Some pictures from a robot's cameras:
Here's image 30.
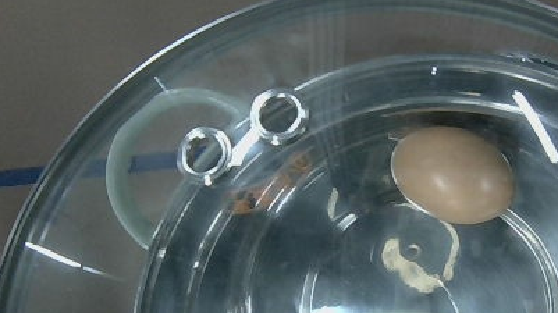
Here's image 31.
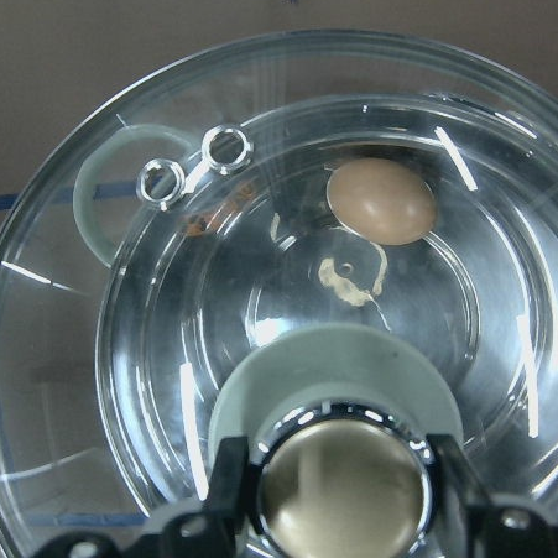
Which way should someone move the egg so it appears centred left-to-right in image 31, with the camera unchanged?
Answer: left
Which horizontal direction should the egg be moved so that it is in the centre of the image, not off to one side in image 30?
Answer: left
